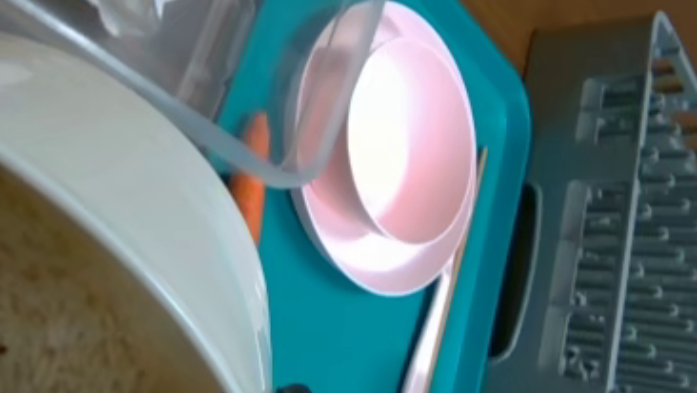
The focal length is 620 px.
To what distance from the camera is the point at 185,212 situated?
90mm

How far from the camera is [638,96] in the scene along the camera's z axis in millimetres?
528

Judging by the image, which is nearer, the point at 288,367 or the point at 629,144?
the point at 288,367

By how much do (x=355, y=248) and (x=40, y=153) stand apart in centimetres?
31.9

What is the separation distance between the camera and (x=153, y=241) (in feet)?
0.25

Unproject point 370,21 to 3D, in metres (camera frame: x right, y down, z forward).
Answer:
(0.008, -0.070, 0.251)

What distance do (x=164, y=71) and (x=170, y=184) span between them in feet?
0.71

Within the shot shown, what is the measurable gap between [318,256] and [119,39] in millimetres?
170

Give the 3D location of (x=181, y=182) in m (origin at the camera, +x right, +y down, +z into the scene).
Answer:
(-0.026, -0.002, 0.096)

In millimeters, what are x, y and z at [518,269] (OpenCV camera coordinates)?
(134, 59, 517)

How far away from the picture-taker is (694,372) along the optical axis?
2.258 feet

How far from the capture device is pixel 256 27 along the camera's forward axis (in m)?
0.33

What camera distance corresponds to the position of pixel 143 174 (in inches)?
3.39

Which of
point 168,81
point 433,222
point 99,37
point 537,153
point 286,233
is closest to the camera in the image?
point 99,37

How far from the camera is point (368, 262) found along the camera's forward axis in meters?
0.39

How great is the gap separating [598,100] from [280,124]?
1.049 feet

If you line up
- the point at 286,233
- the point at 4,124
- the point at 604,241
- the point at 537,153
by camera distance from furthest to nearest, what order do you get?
the point at 537,153 → the point at 604,241 → the point at 286,233 → the point at 4,124

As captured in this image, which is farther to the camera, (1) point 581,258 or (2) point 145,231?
(1) point 581,258

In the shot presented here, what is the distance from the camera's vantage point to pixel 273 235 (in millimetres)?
343

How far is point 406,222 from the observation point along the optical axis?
401mm

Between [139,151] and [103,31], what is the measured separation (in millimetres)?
202

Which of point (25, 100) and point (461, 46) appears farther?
point (461, 46)

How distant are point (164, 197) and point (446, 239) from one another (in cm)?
37.1
